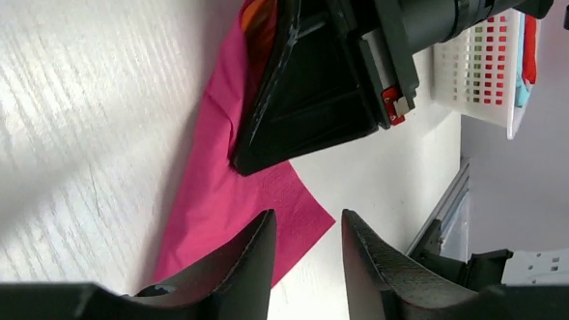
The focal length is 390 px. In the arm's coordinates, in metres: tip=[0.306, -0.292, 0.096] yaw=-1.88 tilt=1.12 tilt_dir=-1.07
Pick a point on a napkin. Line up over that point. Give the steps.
Napkin: at (227, 199)
Spot straight below the gripper: (155, 192)
Gap right in the image ~ 0.037 m
Gap up in the image ~ -0.009 m
Image right, in the arm's axes = (cos(yaw), sin(yaw)) = (cos(-1.88), sin(-1.88)) = (-0.304, -0.953)
Image up, in the arm's axes = (-sin(yaw), cos(yaw)) = (0.953, -0.304)
Move = gap right * image right + gap up * image up = 0.037 * (-0.304, -0.953) + (-0.009) * (0.953, -0.304) = (-0.020, -0.033) m
Target = tip + move = (0.306, -0.292) + (-0.020, -0.033) = (0.286, -0.325) m
Length of the move = sqrt((-0.020)**2 + (-0.033)**2) = 0.039 m
Lined up before the move (within 0.02 m)? 0.039 >= 0.02, so no
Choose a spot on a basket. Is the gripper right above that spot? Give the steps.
Basket: at (473, 72)
Spot straight below the gripper: (155, 192)
Gap right in the image ~ 0.399 m
Gap up in the image ~ 0.083 m
Image right, in the arm's axes = (cos(yaw), sin(yaw)) = (cos(-1.88), sin(-1.88)) = (-0.304, -0.953)
Image up, in the arm's axes = (-sin(yaw), cos(yaw)) = (0.953, -0.304)
Move = gap right * image right + gap up * image up = 0.399 * (-0.304, -0.953) + 0.083 * (0.953, -0.304) = (-0.042, -0.405) m
Target = tip + move = (0.306, -0.292) + (-0.042, -0.405) = (0.264, -0.697) m
Length of the move = sqrt((-0.042)**2 + (-0.405)**2) = 0.407 m
Lined up (within 0.02 m)? 0.407 >= 0.02, so no
